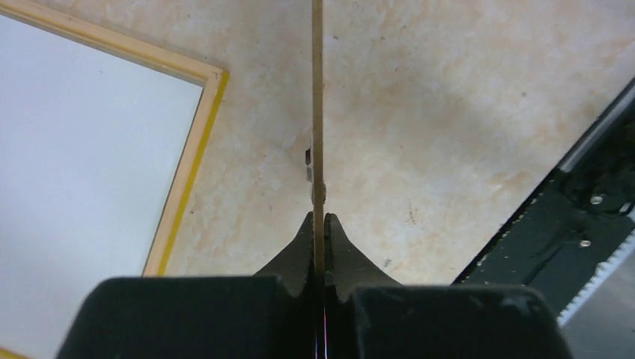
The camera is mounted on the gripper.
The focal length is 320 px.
The range from the camera to the point at x=216, y=315 is 3.1 cm.
Between the point at x=561, y=294 and the point at x=171, y=300, the more distant from the lens is the point at x=561, y=294.
The point at x=439, y=156 has a depth from the camera of 39.1 cm.
A straight line from the point at x=409, y=94 to the point at x=439, y=156 would be 8.3 cm long.
